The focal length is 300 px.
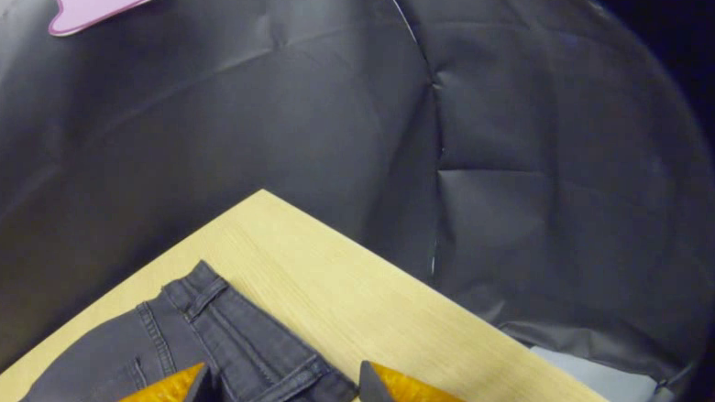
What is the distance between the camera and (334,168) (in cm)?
47.8

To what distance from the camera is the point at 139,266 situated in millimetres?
312

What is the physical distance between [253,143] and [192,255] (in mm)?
193

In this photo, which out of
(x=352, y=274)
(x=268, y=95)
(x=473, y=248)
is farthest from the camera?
(x=473, y=248)

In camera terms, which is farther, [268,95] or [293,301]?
[268,95]

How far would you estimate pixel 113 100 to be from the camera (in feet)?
0.791

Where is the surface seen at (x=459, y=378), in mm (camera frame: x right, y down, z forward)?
(65, 105, 130)

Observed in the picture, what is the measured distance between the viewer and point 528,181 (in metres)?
0.587

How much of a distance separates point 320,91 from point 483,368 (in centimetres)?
42.8

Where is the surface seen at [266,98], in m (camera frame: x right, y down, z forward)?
(-0.116, -0.166, 0.374)

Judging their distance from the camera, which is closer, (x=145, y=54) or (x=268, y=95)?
(x=145, y=54)

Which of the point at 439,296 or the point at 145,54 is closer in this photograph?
the point at 439,296

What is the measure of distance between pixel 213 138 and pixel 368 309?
1.004ft

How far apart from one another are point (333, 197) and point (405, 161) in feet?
0.578

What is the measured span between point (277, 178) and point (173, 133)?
16.8 cm

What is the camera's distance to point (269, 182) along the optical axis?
41.7cm

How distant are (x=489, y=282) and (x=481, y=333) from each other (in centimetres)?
65.6

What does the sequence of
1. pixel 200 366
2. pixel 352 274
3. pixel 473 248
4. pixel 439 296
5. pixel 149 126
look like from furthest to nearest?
pixel 473 248
pixel 149 126
pixel 352 274
pixel 439 296
pixel 200 366

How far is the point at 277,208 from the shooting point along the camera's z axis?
36.3 cm

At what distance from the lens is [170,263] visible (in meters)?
0.301

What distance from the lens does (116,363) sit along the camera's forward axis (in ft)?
0.431

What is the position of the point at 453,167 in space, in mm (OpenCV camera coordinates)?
(215, -90, 629)

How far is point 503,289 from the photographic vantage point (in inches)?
28.48
